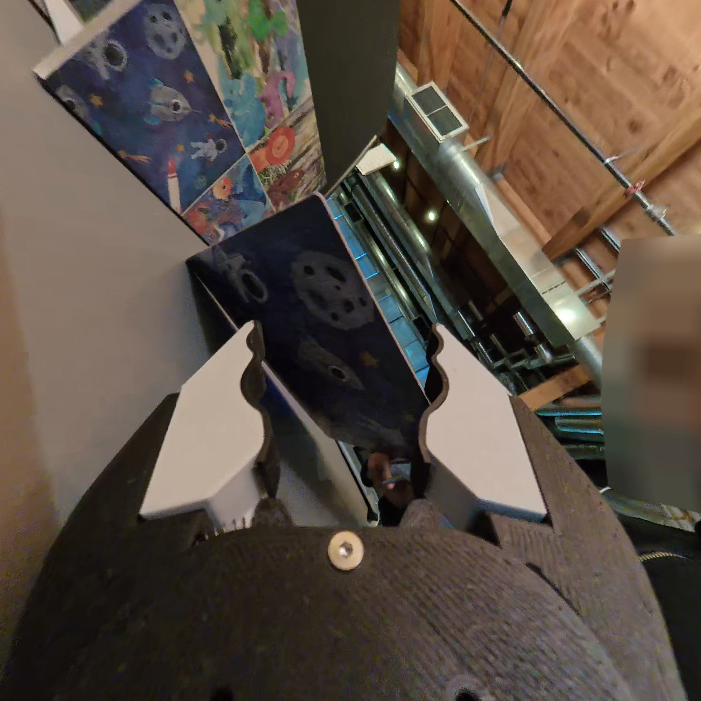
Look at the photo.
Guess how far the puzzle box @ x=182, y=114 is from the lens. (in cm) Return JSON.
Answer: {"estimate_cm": 27.1}
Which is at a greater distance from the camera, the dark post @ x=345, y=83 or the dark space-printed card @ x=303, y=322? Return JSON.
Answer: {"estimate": "dark post"}
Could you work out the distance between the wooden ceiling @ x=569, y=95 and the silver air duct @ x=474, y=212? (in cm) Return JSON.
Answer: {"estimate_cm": 106.7}
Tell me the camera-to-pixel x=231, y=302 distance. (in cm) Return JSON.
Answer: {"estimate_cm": 26.9}
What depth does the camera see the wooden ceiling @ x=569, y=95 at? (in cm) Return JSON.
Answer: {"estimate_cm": 244.0}
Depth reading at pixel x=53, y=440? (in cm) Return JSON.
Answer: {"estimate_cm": 9.5}
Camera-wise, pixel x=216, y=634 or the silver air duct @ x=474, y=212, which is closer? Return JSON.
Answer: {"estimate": "pixel x=216, y=634"}
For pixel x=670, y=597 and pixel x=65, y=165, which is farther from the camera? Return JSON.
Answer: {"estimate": "pixel x=670, y=597"}
